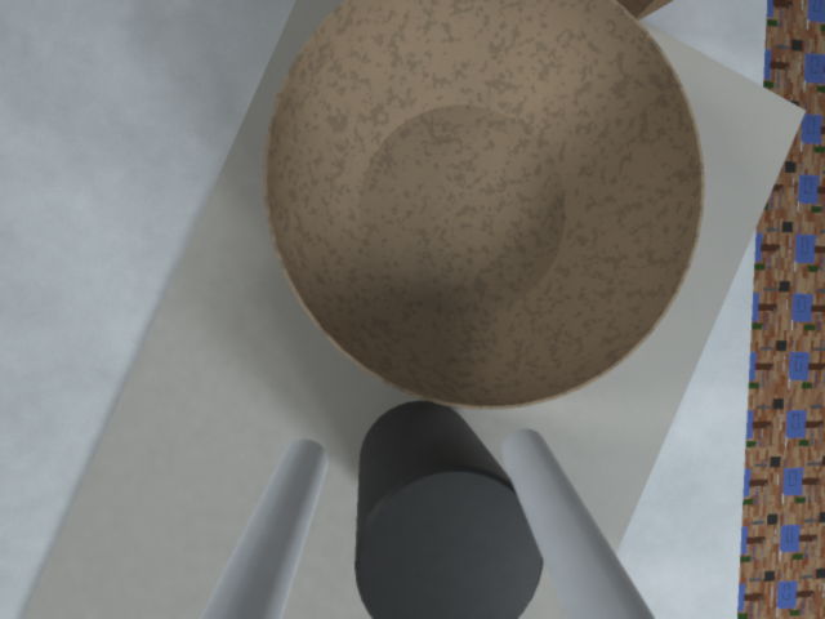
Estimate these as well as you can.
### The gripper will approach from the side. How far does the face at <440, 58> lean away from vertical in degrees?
48°.

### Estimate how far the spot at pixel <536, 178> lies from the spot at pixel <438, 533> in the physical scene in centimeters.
15 cm.

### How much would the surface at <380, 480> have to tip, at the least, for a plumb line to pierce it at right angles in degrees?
90°.

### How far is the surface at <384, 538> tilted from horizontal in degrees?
0°.

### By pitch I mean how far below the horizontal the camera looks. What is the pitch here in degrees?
84°.

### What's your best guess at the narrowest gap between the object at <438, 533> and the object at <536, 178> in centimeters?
1 cm.

